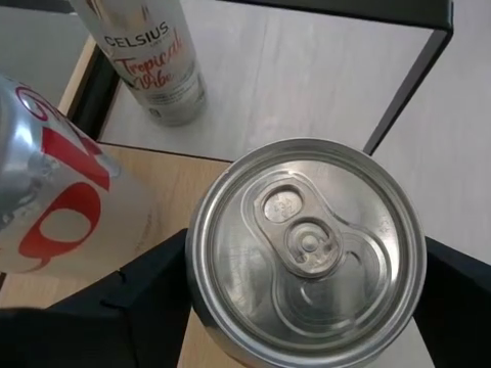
need to line up on the silver Coke can at (44, 210), how much each way
Answer:
left by 8.2 cm and up by 1.2 cm
How big a vertical shift, in the gripper's frame, aims the gripper at the silver-topped can at (306, 241)?
Answer:
up by 1.6 cm
what depth is the silver-topped can at (306, 241) at
Answer:
8.0 cm
